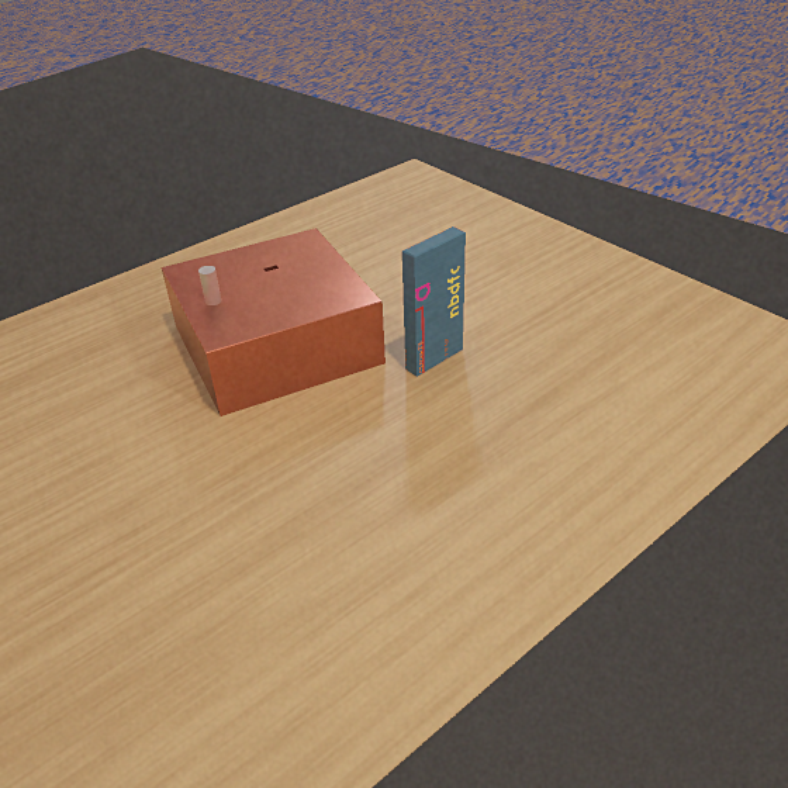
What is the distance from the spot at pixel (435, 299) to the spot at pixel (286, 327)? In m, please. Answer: roughly 0.091 metres
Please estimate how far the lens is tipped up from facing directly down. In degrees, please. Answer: roughly 51 deg
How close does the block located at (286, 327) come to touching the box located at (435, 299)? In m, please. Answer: roughly 0.015 metres
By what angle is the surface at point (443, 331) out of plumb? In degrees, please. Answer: roughly 0 deg
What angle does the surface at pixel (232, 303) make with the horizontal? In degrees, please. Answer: roughly 0 deg
